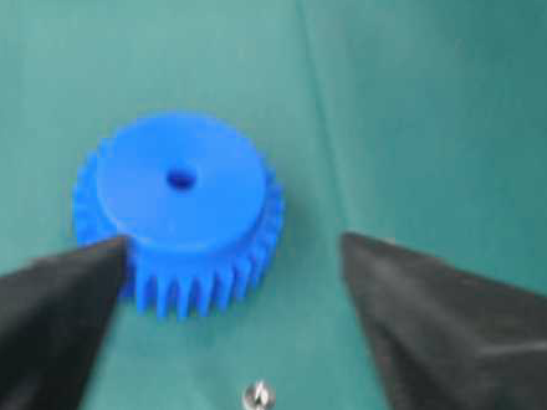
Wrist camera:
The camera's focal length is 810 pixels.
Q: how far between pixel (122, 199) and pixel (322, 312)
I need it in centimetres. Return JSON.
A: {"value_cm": 10.1}
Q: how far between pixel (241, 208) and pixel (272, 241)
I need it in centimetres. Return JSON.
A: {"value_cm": 1.9}
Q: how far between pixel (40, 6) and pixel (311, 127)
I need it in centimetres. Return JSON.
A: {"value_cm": 16.5}
